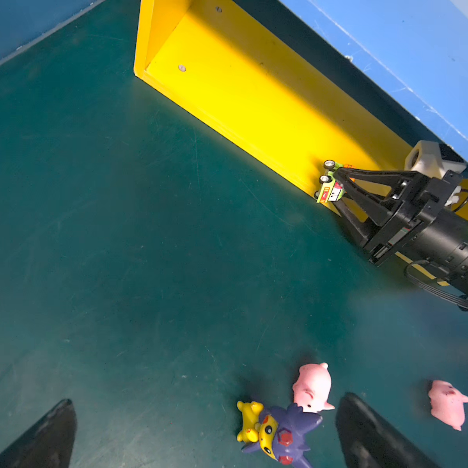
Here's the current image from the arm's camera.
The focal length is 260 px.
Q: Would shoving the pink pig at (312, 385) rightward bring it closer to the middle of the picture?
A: no
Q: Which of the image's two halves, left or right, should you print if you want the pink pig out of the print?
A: left
